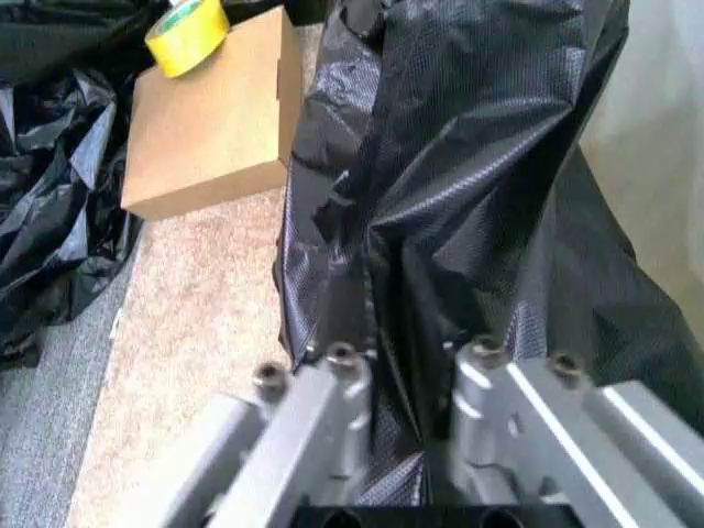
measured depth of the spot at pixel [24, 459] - 59.8 cm
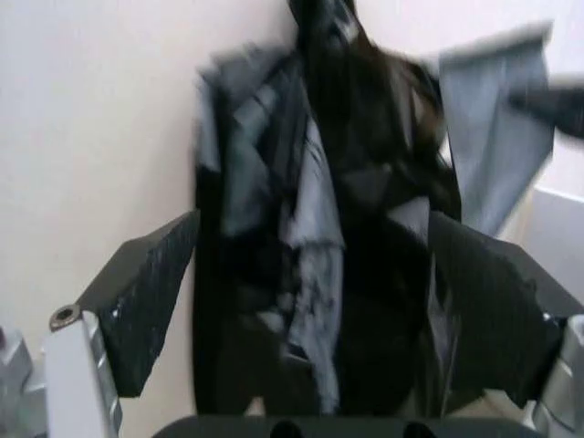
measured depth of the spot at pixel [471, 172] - 17.2 cm
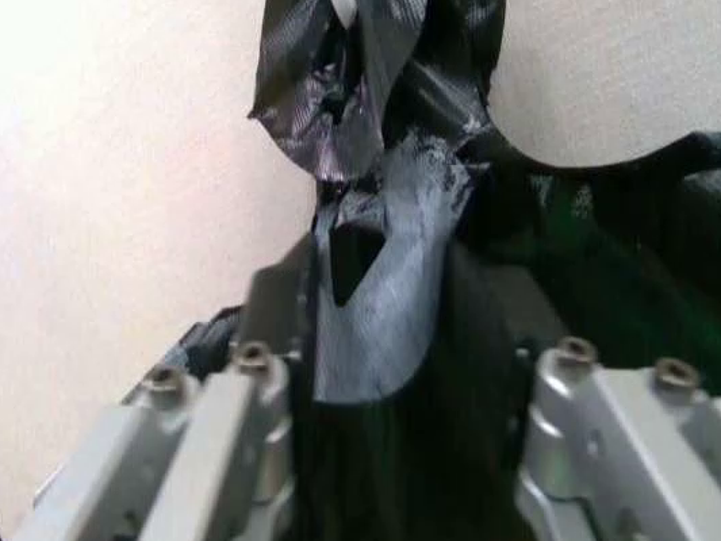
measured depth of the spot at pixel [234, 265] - 23.6 cm
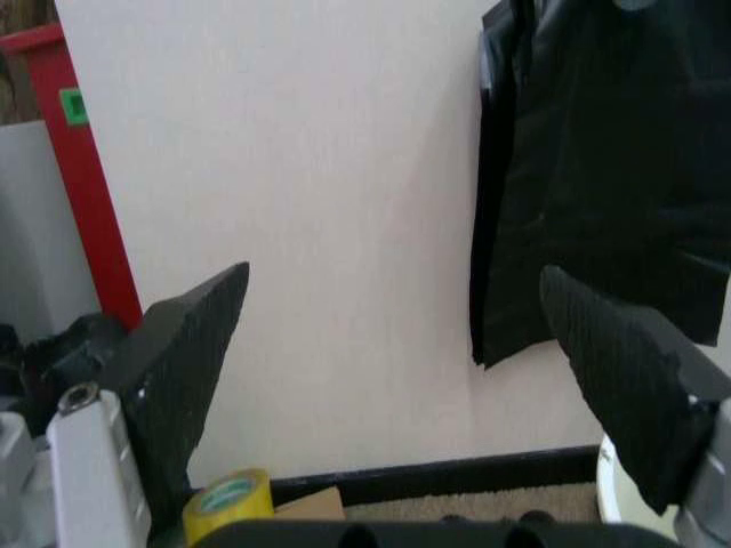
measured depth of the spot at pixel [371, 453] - 58.5 cm
